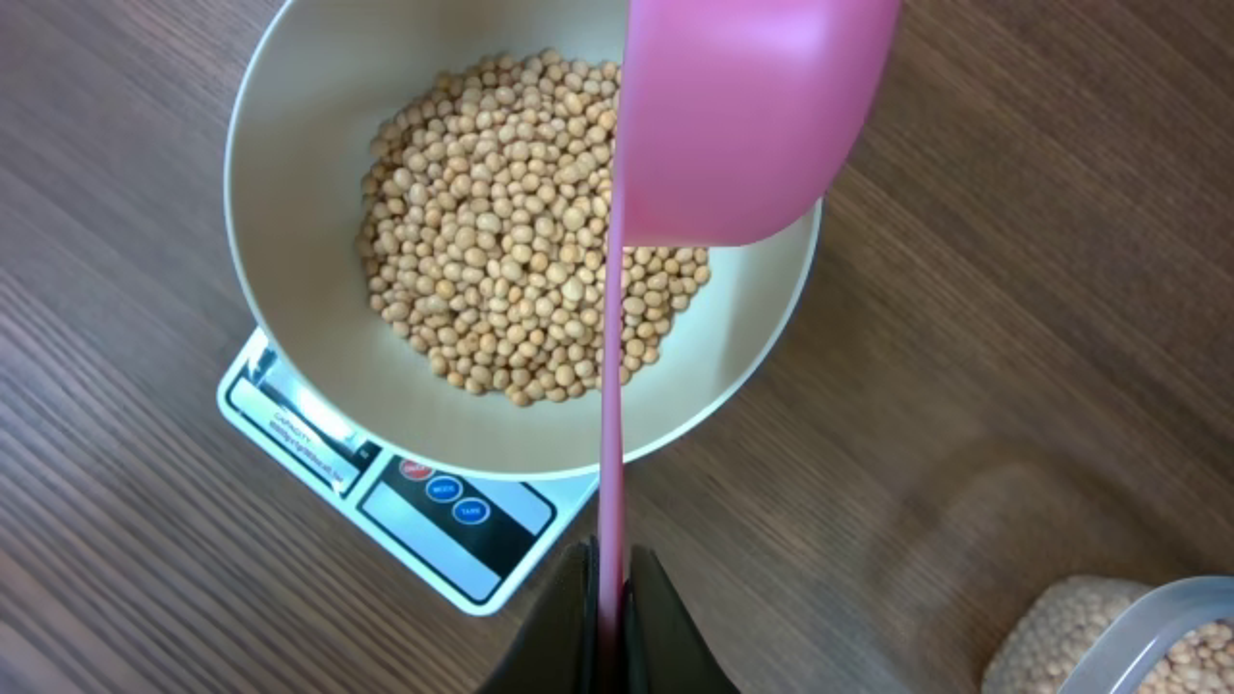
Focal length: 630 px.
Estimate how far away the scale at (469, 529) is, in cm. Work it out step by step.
True size ≈ 15.0 cm
Edges: (219, 408), (547, 550)
Size in pixels = √((547 - 219)² + (550 - 408)²) = 357 px
Depth = focal length · true size / size in pixels = 630 · 15.0 / 357 = 26.5 cm
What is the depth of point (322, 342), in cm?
18.9
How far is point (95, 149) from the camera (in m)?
0.280
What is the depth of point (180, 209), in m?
0.279
